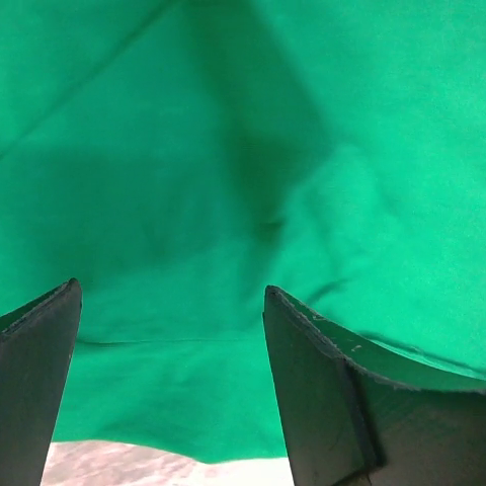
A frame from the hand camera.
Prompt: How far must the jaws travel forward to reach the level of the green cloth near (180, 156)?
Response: 47 mm

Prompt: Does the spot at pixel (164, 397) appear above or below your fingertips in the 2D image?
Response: below

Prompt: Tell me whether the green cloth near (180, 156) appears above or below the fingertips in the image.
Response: above

